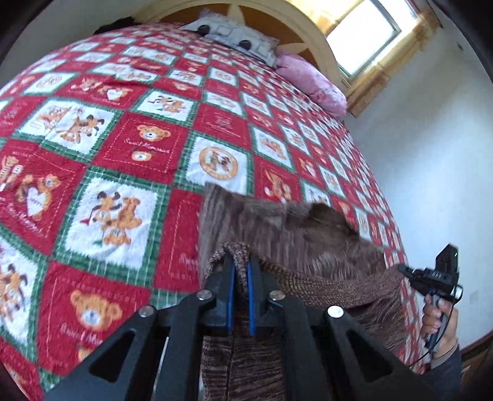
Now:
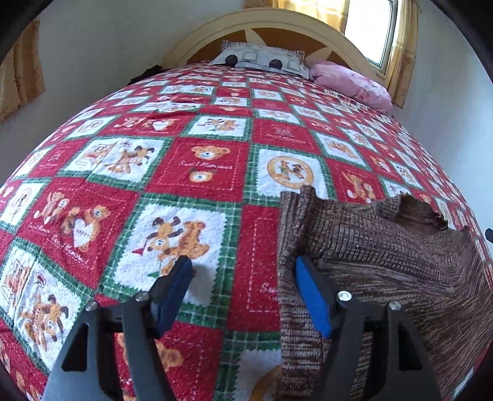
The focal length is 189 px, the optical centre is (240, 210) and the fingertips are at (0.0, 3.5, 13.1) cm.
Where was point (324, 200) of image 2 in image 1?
[240, 195]
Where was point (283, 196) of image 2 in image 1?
[207, 185]
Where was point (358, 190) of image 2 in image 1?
[276, 189]
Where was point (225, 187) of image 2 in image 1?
[160, 169]
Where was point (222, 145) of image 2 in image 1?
[164, 127]
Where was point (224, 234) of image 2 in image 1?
[154, 211]
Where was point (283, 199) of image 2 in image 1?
[207, 188]
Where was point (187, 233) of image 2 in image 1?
[125, 207]
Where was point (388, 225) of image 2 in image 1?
[291, 227]
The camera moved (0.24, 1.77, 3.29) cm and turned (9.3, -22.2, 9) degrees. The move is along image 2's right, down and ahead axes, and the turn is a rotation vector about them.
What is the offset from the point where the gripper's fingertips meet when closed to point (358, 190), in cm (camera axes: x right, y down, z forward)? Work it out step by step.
Match in image 1: (276, 189)
Lens distortion: too large to triangulate
Depth by eye: about 18.9 cm
Right of the camera: about 13.8 cm
Down from the camera: about -2.3 cm
Offset = (right, down, depth) - fingertips = (13.8, -2.3, 18.9) - (0.0, 3.5, 13.1) = (13.8, -5.8, 5.8) cm
Is that point where the fingertips would close? no
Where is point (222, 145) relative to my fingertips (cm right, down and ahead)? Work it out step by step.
Match in image 1: (164, 127)
Lens distortion: too large to triangulate
Depth by eye: about 21.2 cm
Right of the camera: about -2.2 cm
Down from the camera: about -7.6 cm
Offset = (right, down, depth) - fingertips = (-2.2, -7.6, 21.2) - (0.0, 3.5, 13.1) = (-2.2, -11.1, 8.1) cm
Is that point where the fingertips would close? no
